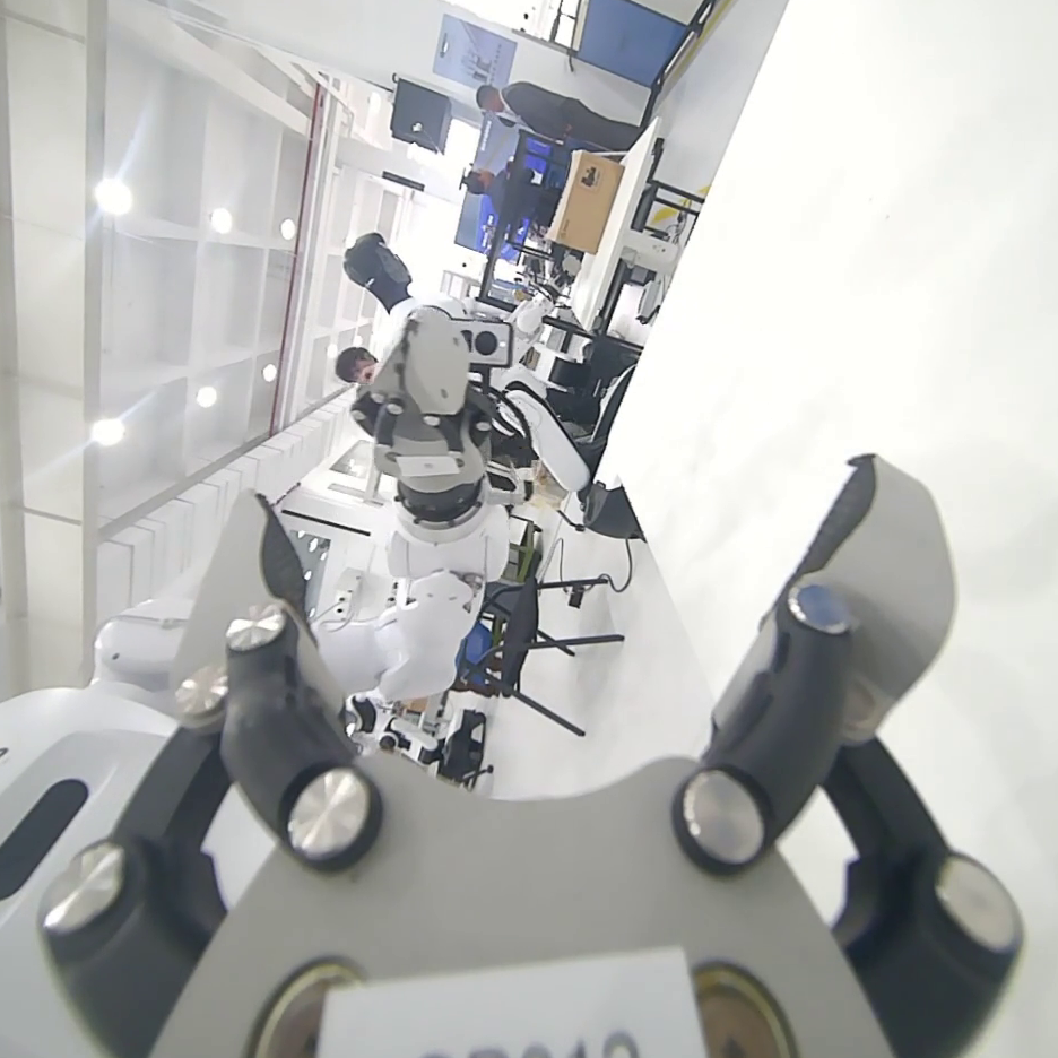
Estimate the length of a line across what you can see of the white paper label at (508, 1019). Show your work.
Actual size ≈ 3.3 cm
Edge pixels: (321, 1019), (699, 1019)
Size in pixels = 699 − 321 = 378 px
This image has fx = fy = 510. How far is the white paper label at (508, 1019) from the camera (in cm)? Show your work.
Distance from the camera = focal length × actual size ÷ size in pixels = 510 × 3.3 ÷ 378 = 4.5 cm
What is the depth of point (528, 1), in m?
4.049
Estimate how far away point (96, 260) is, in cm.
326.0
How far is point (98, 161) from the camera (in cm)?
312.6
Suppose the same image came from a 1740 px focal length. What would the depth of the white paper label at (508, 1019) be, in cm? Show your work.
Distance from the camera = focal length × actual size ÷ size in pixels = 1740 × 3.3 ÷ 378 = 15.2 cm
